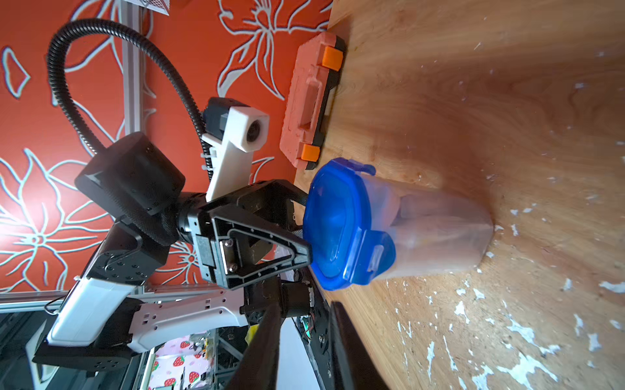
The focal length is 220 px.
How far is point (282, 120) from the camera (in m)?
0.643
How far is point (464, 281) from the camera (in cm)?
20.5
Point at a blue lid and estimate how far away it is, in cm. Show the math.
Location: (352, 251)
Edge pixels: (329, 162), (359, 284)
Size in pixels = sqrt((359 - 329)**2 + (284 - 162)**2) = 126 px
True size ~ 8.0 cm
Distance from the camera = focal length * true size / size in pixels = 220 * 8.0 / 126 = 14.0 cm
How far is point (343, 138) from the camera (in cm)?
43.5
